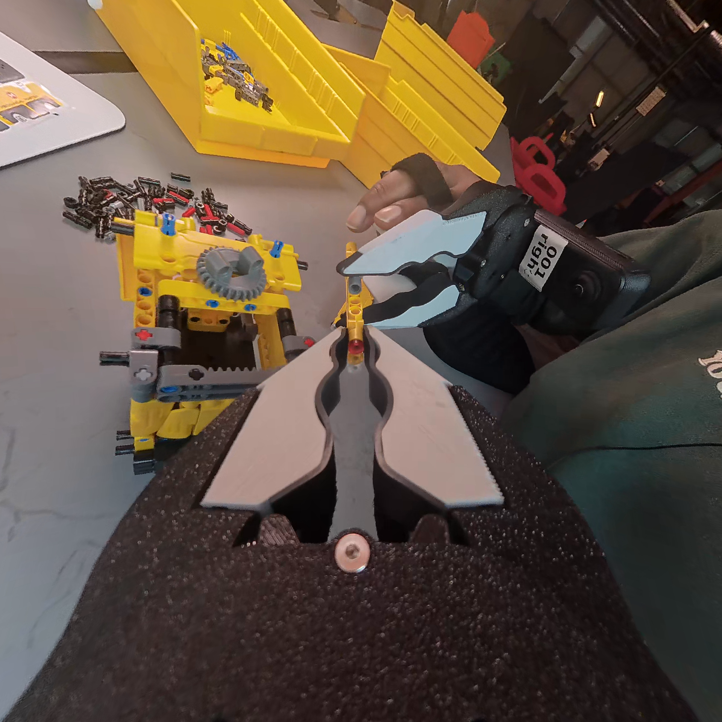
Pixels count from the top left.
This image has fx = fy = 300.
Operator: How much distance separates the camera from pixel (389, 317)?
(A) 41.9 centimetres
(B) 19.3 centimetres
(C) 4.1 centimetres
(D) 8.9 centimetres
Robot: (B)
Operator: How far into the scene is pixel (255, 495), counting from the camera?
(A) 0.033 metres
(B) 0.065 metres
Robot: (B)
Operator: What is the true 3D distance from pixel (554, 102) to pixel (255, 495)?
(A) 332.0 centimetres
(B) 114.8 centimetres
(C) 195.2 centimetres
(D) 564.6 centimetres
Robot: (D)
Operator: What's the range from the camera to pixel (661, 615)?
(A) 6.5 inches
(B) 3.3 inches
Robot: (A)
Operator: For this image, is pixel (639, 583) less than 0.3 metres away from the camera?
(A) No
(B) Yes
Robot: (B)
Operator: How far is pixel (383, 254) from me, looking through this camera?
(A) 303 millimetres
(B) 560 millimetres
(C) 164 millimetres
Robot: (C)
